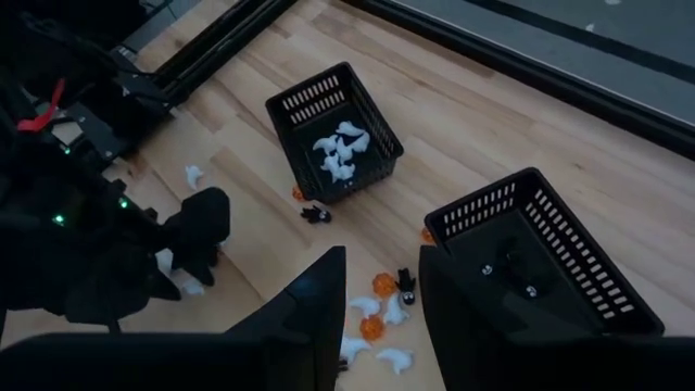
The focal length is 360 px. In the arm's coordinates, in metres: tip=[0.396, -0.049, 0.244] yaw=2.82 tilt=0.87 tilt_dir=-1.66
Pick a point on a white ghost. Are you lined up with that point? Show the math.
White ghost: pixel (399, 356)
Where the gripper would land, going straight down: (431, 340)
Offset right in the image ≈ -0.029 m
Offset up in the image ≈ -0.014 m
Image right, in the arm's axes = (cos(yaw), sin(yaw)) = (cos(2.82), sin(2.82)) = (-0.949, 0.316)
Image up, in the arm's axes = (-sin(yaw), cos(yaw)) = (-0.316, -0.949)
Move = offset right × image right + offset up × image up = -0.029 × (-0.949, 0.316) + (-0.014) × (-0.316, -0.949) = (0.032, 0.004) m
Target = tip + move = (0.396, -0.049) + (0.032, 0.004) = (0.428, -0.045) m
Distance to move = √(0.032² + 0.004²) = 0.032 m
Lined up (within 0.02 m)? 0.032 ≥ 0.02, so no
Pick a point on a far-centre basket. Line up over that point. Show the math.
Far-centre basket: pixel (327, 101)
Where the gripper would land, going straight down: (431, 340)
Offset right in the image ≈ -0.102 m
Offset up in the image ≈ 0.287 m
Image right, in the arm's axes = (cos(yaw), sin(yaw)) = (cos(2.82), sin(2.82)) = (-0.949, 0.316)
Image up, in the arm's axes = (-sin(yaw), cos(yaw)) = (-0.316, -0.949)
Move = offset right × image right + offset up × image up = -0.102 × (-0.949, 0.316) + 0.287 × (-0.316, -0.949) = (0.006, -0.305) m
Target = tip + move = (0.396, -0.049) + (0.006, -0.305) = (0.402, -0.354) m
Distance to move = √(0.006² + (-0.305)²) = 0.305 m
Already lined up (within 0.02 m)? 0.305 ≥ 0.02, so no
